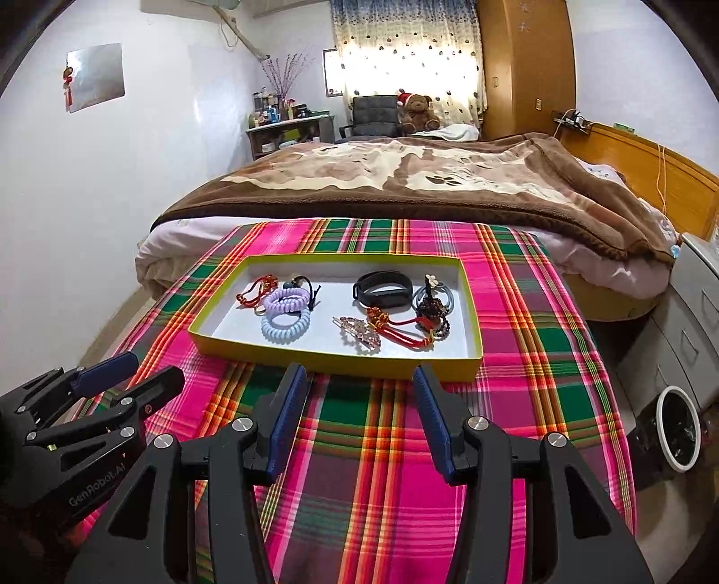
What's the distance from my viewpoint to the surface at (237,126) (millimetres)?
~1908 millimetres

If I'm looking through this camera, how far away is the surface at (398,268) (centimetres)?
~33 centimetres

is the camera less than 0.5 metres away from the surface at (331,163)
no

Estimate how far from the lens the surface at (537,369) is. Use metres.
~0.21 metres

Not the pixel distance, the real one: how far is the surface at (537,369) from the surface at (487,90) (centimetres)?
~263 centimetres

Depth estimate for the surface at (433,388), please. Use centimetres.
~10 centimetres

